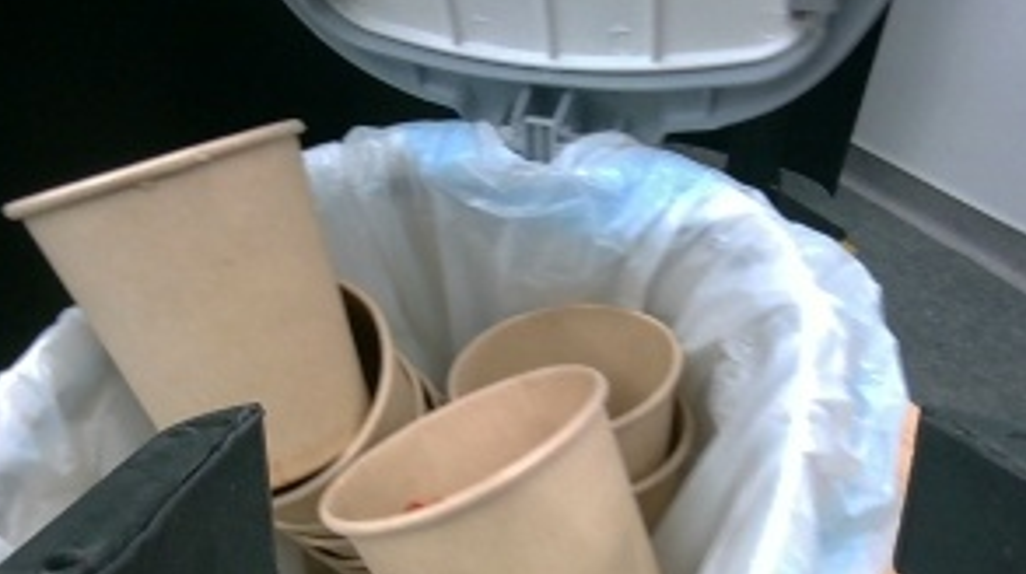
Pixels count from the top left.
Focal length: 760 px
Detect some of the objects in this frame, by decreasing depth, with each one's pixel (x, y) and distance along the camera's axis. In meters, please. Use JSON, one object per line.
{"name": "brown paper cup", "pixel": [639, 355], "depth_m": 0.245}
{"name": "brown paper cup", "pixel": [653, 495], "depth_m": 0.221}
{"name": "brown paper cup", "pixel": [397, 397], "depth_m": 0.214}
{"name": "brown paper cup", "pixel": [204, 274], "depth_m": 0.169}

